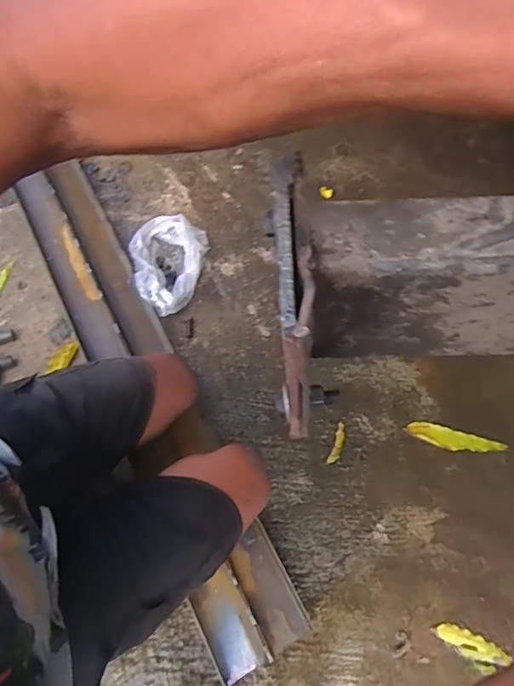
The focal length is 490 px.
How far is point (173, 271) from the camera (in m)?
0.98
